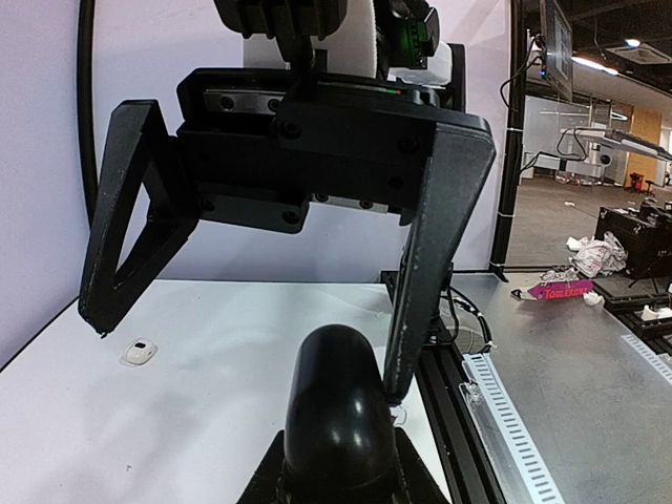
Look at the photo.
| estimated depth of the surface at (507, 478) (cm) | 32 |
| estimated depth of the surface at (576, 324) (cm) | 60 |
| estimated depth of the surface at (240, 425) (cm) | 41 |
